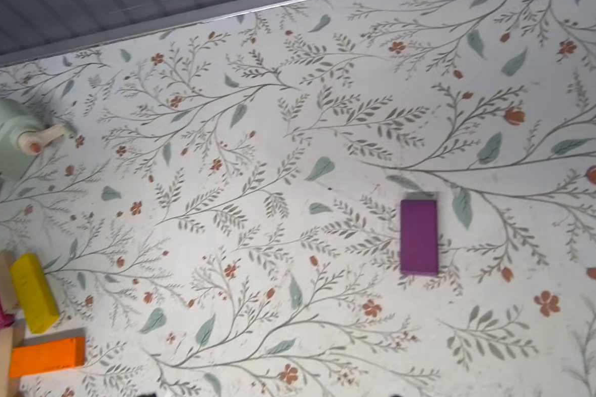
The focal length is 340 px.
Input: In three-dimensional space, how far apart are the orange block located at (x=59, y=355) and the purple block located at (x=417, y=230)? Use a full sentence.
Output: The direct distance between the orange block located at (x=59, y=355) and the purple block located at (x=417, y=230) works out to 38.0 cm.
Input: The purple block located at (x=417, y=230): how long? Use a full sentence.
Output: In the real world, the longest dimension of the purple block located at (x=417, y=230) is about 6.0 cm.
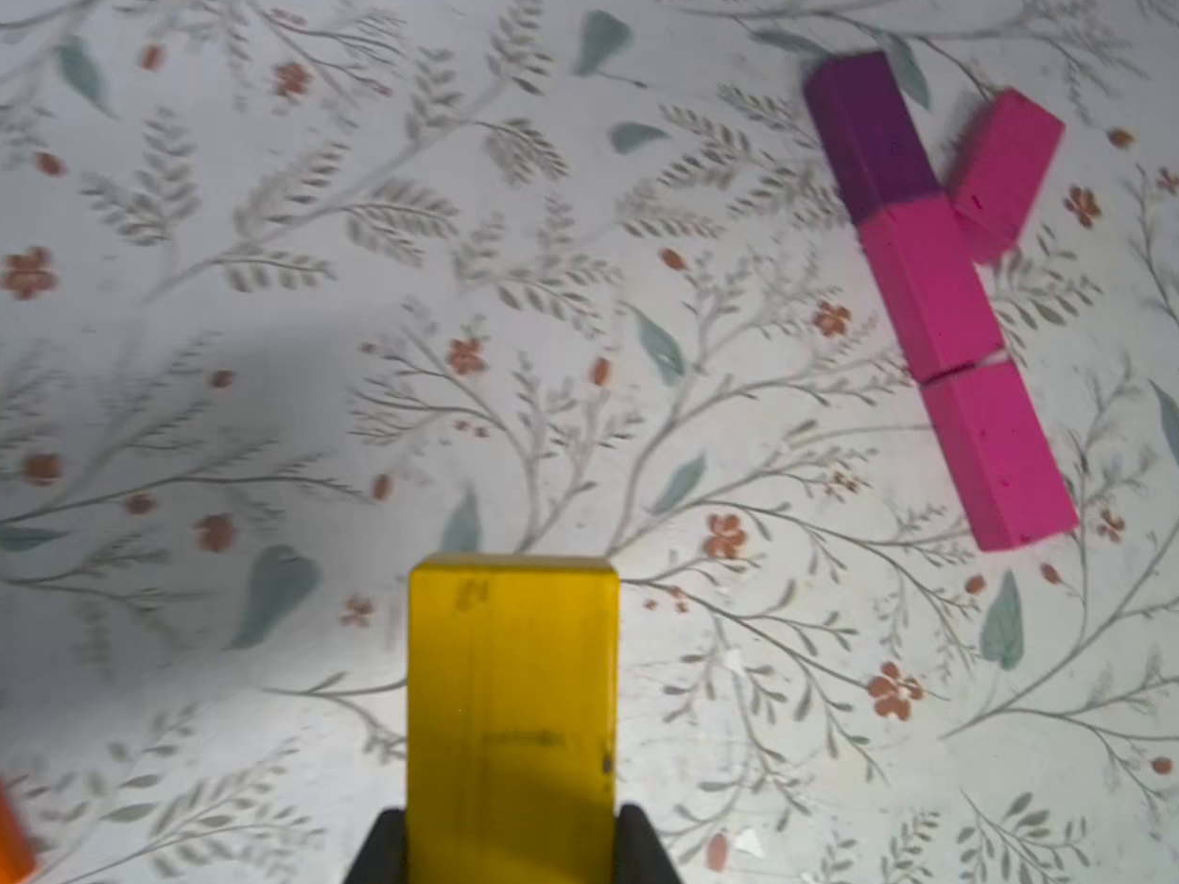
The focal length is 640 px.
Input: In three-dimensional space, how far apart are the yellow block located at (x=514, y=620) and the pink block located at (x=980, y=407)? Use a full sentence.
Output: The direct distance between the yellow block located at (x=514, y=620) and the pink block located at (x=980, y=407) works out to 22.3 cm.
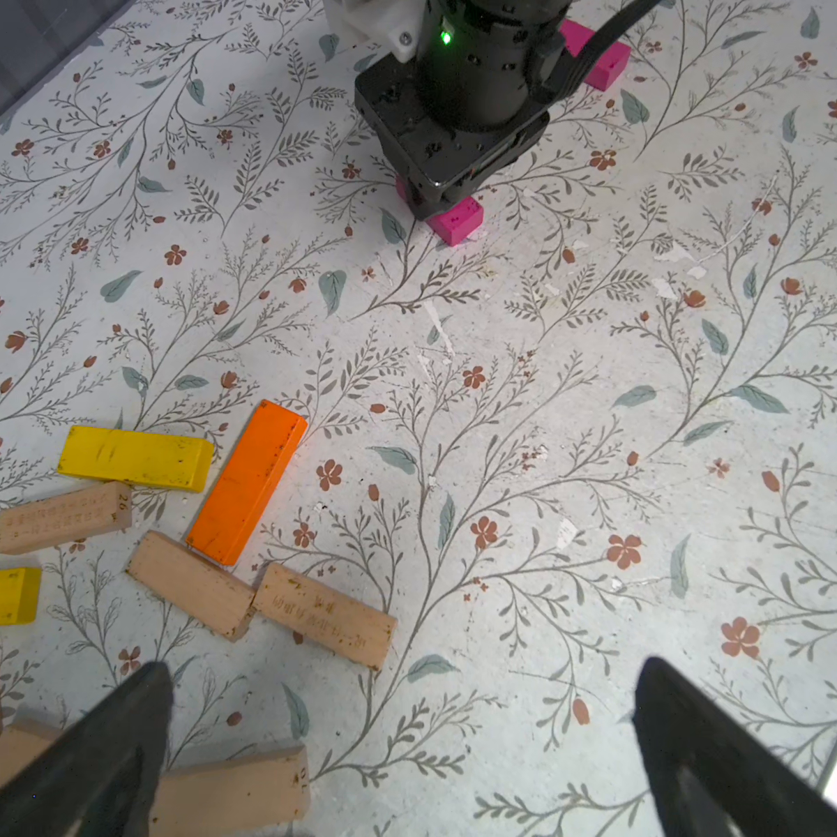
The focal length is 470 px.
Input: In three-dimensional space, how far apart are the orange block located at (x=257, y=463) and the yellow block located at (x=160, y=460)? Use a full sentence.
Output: The direct distance between the orange block located at (x=257, y=463) and the yellow block located at (x=160, y=460) works out to 6.0 cm.
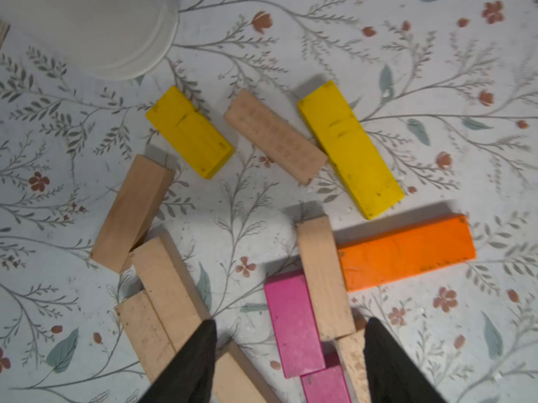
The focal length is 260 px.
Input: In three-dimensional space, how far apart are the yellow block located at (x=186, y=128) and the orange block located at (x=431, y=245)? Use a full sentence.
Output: The direct distance between the yellow block located at (x=186, y=128) and the orange block located at (x=431, y=245) works out to 18.1 cm.
